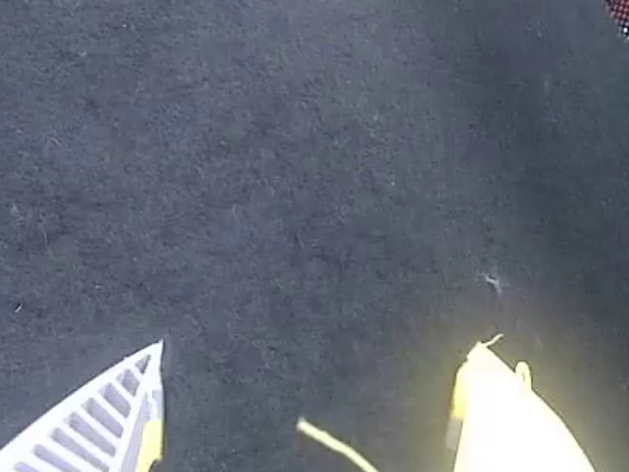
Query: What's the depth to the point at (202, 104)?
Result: 273 mm.
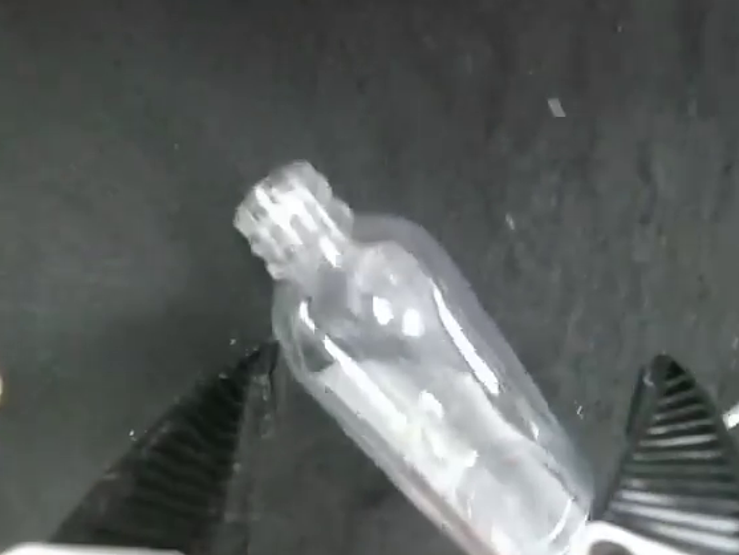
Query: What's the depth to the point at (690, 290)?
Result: 185 mm.
